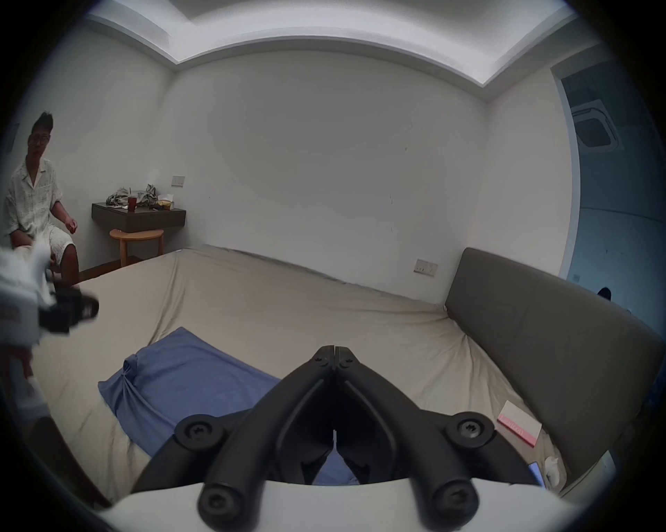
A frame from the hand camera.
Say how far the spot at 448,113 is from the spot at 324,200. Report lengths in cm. About 123.5 cm
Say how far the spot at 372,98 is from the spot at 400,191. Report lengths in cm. About 76.0 cm
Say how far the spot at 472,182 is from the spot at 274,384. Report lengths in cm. About 171.1 cm
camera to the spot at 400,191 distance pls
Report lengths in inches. About 49.2 in
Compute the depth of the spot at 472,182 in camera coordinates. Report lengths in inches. About 46.3 in
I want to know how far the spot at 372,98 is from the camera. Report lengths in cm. About 109.1 cm
